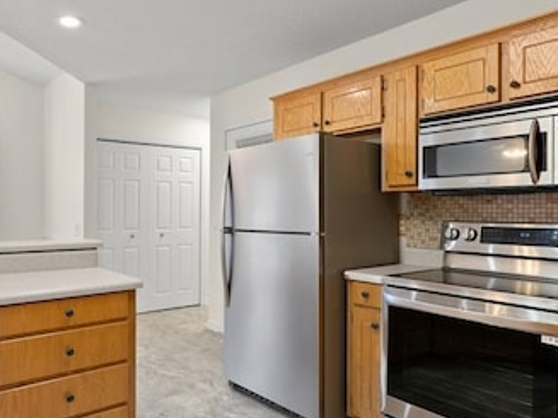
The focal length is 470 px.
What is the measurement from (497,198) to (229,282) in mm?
1669

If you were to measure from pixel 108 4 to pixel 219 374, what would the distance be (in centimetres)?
267

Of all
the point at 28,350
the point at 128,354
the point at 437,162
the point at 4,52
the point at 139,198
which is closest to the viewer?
the point at 28,350

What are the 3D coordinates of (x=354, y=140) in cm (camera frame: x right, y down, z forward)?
(41, -40, 286)

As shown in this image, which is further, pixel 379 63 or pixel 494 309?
pixel 379 63

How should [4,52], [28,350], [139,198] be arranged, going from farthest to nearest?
[139,198], [4,52], [28,350]

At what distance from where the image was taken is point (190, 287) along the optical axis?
5899mm

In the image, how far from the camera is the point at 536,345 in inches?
79.4

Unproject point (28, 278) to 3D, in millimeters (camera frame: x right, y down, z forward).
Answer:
(-1273, 355, 2213)

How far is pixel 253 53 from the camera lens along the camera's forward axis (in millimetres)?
3568

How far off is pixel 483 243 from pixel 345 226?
710 mm

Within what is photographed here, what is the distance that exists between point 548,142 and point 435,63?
72 centimetres

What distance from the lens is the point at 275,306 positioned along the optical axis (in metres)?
2.92

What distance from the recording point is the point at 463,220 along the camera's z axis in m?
2.83

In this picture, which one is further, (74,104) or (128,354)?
(74,104)

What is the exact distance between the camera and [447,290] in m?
2.24

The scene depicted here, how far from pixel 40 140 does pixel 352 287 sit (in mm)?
4109

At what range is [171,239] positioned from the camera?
5714 millimetres

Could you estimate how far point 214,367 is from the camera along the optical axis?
12.1ft

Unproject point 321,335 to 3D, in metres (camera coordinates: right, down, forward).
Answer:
(0.22, 0.71, 2.70)

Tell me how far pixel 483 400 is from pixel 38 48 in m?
3.54

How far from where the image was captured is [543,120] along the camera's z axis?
2.29m

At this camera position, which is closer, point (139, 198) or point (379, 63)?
point (379, 63)
